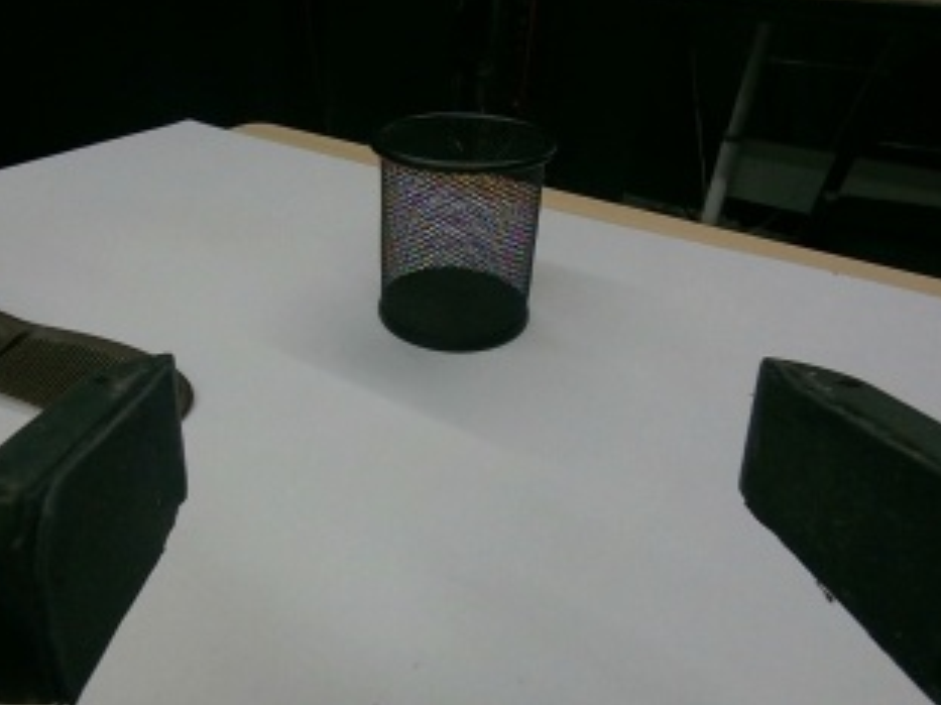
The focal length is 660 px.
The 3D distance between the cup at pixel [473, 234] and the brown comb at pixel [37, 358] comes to 21.5 cm.
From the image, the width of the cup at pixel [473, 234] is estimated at 7.5 cm.
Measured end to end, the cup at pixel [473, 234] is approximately 12.7 cm.
